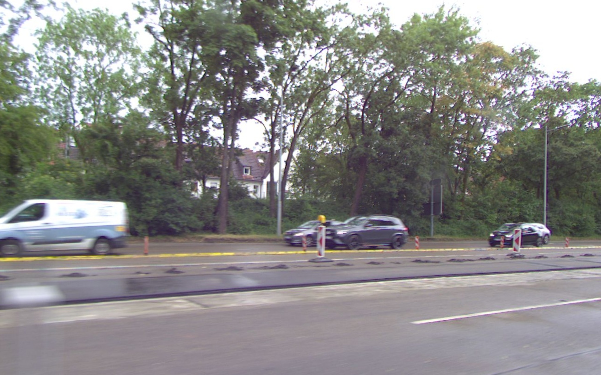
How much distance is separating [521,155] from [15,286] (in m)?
50.0

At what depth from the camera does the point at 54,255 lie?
14197mm

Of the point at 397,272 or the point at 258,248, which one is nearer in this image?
the point at 397,272

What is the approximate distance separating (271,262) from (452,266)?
566cm

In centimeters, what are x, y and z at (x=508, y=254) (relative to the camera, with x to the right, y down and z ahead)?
(894, 282, 2053)

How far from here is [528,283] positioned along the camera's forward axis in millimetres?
11356

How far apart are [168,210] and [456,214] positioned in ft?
84.9

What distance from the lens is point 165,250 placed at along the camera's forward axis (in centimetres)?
1645

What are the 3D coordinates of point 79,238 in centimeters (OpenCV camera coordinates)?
(-775, 170, 1524)

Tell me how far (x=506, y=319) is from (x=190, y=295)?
551 cm

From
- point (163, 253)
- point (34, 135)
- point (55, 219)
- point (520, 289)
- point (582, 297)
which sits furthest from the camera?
point (34, 135)

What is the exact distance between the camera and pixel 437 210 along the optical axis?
38864mm

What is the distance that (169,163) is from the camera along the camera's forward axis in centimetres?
2575

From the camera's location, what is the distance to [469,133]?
132ft

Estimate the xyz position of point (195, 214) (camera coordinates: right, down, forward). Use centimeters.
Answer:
(-622, 149, 2639)

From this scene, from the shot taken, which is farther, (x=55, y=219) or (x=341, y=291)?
(x=55, y=219)

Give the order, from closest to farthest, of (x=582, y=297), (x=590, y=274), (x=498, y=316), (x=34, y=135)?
(x=498, y=316) < (x=582, y=297) < (x=590, y=274) < (x=34, y=135)

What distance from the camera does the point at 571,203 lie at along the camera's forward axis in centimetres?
4783

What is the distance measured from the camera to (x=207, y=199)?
2760cm

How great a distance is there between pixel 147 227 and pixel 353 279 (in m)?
18.3

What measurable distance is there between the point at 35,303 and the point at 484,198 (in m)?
40.1

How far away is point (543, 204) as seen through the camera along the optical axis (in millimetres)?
44310

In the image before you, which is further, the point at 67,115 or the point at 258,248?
the point at 67,115
